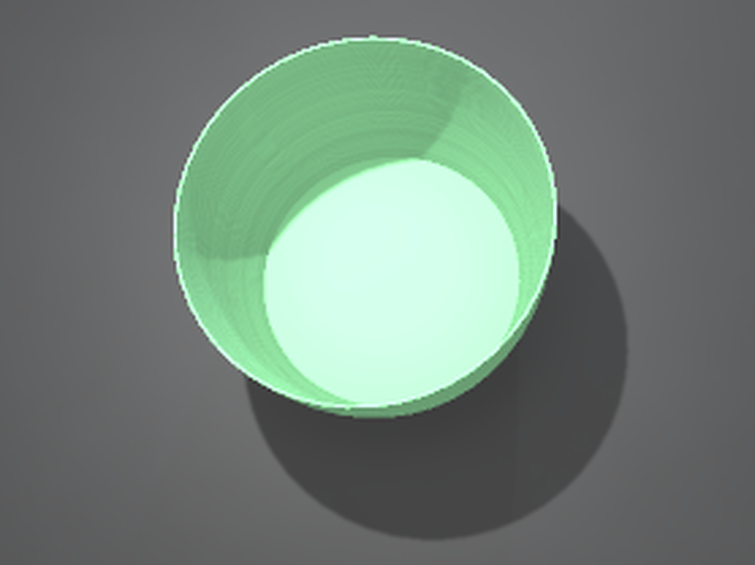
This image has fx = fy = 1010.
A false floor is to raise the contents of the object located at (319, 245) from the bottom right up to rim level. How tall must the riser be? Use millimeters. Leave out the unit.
115

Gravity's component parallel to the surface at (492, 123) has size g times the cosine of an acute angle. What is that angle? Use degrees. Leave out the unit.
5

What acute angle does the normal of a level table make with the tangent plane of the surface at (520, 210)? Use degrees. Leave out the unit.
12

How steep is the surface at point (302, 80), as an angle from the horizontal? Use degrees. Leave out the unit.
88

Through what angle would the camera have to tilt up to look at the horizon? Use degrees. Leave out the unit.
73

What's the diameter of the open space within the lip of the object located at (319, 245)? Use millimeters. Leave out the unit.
178

